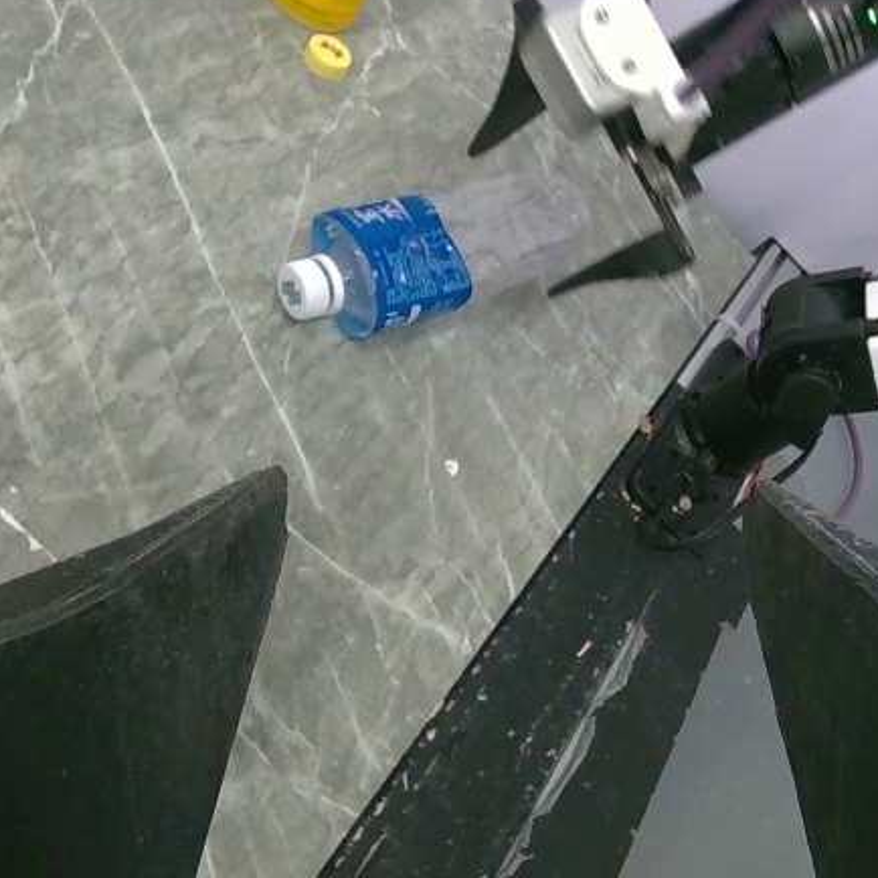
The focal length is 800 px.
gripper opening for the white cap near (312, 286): 1.4 inches.
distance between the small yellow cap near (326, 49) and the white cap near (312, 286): 8.4 inches.
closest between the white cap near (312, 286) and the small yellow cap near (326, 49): The white cap.
